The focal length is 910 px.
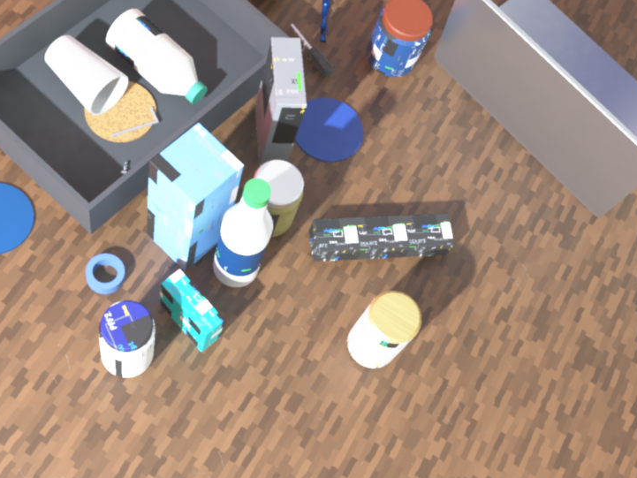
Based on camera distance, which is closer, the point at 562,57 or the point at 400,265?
the point at 400,265

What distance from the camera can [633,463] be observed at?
1.205 meters

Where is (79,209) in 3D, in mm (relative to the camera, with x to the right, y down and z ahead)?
(-302, -37, 1146)

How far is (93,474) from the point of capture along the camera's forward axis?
107.3 cm

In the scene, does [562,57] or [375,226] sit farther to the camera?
[562,57]

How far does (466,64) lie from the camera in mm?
1329

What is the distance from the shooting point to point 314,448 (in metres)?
1.133

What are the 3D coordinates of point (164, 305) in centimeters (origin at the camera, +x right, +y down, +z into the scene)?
(-19.5, 8.4, 115.2)

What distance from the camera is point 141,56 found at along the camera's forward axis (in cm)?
123.9

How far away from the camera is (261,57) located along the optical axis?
4.390 feet

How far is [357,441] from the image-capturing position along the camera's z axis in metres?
1.147

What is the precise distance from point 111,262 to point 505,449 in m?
0.561

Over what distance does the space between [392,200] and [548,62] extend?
0.929ft

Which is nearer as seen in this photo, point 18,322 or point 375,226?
point 18,322

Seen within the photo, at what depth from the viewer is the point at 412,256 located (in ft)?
4.134

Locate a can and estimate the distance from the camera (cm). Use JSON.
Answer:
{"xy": [384, 329], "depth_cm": 108.1}

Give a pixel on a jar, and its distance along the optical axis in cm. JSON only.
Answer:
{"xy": [399, 35], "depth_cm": 127.9}

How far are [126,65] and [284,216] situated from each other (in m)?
0.337

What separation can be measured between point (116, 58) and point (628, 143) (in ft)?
2.313
